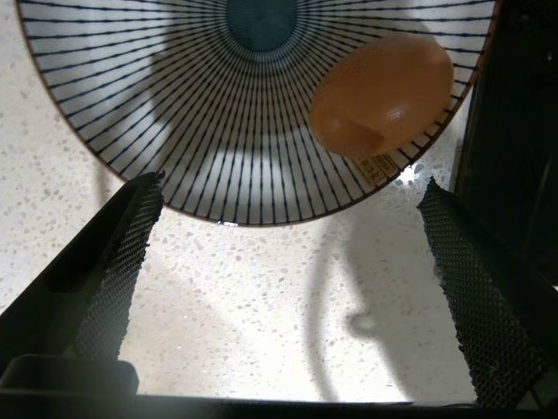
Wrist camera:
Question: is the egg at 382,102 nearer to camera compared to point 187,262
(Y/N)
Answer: Y

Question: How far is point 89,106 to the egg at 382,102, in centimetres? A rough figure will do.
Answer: It's about 12 centimetres.

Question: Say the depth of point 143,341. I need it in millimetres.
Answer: Around 239 millimetres.

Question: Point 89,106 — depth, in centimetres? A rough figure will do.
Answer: I'd estimate 15 centimetres.

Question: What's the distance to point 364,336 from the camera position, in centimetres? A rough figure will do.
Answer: 25 centimetres or so.

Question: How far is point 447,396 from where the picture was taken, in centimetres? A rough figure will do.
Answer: About 28 centimetres.

